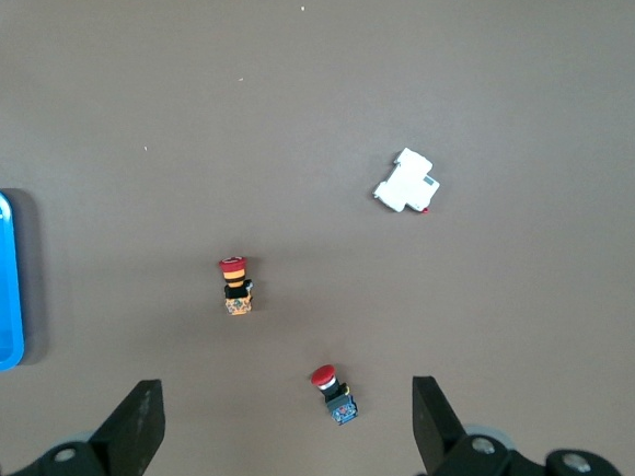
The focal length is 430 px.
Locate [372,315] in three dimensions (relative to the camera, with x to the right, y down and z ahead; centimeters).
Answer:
(8.0, 11.2, 61.5)

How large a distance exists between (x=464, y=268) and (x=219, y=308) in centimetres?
35.8

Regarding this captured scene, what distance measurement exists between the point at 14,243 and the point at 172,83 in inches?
12.51

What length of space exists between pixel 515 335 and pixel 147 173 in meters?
0.578

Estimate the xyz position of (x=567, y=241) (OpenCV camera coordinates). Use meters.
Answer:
(0.353, 0.005, 0.595)

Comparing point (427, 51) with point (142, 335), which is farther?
point (142, 335)

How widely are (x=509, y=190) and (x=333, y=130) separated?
26.0 cm

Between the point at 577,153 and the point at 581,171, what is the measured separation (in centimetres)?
2.5

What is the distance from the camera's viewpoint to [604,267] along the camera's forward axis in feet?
1.960

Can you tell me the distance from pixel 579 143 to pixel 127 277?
2.196ft

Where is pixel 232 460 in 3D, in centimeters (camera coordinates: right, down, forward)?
(-12.9, 33.8, 64.5)

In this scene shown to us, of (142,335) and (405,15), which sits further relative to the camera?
(142,335)

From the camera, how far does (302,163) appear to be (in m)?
0.595

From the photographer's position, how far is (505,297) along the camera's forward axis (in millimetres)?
606

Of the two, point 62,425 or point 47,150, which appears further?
point 62,425

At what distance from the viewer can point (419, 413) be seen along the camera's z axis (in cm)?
14.0

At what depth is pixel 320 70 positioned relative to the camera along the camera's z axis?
0.581 metres

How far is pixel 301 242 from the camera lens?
607 mm

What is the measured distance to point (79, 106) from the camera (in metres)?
0.595

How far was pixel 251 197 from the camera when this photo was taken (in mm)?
602

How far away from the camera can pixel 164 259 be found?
0.615 m
